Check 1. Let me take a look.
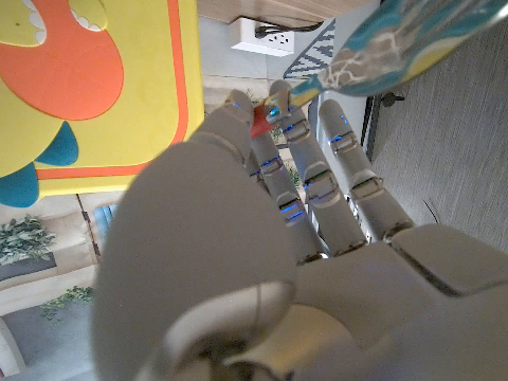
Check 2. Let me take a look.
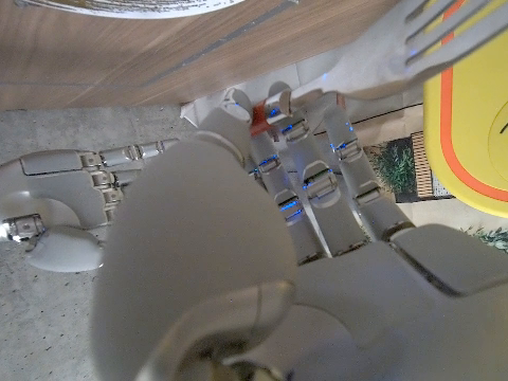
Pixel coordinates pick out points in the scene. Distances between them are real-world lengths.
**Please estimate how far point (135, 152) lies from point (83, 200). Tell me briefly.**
From point (135, 152) to point (83, 200) it is 7.6 cm.

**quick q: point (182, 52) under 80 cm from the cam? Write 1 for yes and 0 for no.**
1

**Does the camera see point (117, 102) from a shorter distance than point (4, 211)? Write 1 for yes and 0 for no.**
0

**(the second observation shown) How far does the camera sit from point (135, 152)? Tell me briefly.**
The picture puts point (135, 152) at a depth of 32.1 cm.

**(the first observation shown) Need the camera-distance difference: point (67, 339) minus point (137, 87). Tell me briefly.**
The extra depth of point (67, 339) over point (137, 87) is 28.5 cm.

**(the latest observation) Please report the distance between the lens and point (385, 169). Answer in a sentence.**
The estimated depth of point (385, 169) from the camera is 49.8 cm.

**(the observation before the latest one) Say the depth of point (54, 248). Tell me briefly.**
By my estimate, point (54, 248) is 59.1 cm from the camera.

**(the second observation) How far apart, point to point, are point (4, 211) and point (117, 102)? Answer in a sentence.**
A straight line from point (4, 211) to point (117, 102) would be 53.1 cm long.

